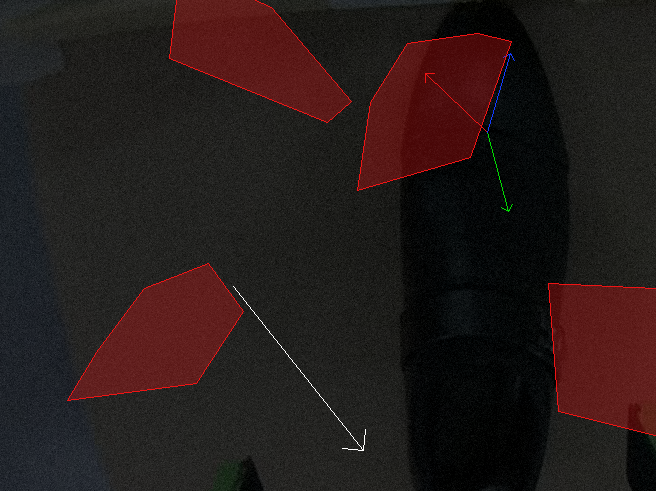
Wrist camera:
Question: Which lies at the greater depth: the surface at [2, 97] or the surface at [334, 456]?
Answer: the surface at [2, 97]

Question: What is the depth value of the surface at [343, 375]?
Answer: 40.0 cm

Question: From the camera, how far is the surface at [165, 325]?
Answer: 40.4 cm

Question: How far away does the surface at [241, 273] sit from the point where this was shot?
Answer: 38.9 cm

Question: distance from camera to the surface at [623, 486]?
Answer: 40.5 cm

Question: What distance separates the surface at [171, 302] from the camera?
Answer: 40.0 cm

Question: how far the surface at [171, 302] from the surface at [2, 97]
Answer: 117.2 cm

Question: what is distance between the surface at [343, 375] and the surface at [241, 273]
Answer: 8.6 cm

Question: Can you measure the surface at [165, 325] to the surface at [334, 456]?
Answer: 13.5 cm

